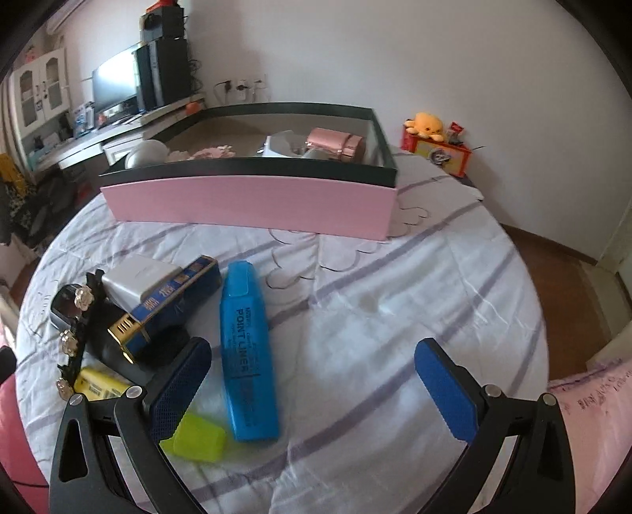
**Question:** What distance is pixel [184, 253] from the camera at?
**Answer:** Close to 6.6 in.

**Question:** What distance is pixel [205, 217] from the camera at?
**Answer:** Close to 7.3 in.

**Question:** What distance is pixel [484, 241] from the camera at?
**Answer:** Close to 7.1 in.

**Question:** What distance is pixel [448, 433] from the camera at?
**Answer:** Close to 3.3 in.

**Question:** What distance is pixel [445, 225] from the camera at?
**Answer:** Close to 7.6 in.

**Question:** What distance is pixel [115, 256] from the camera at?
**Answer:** Close to 6.4 in.

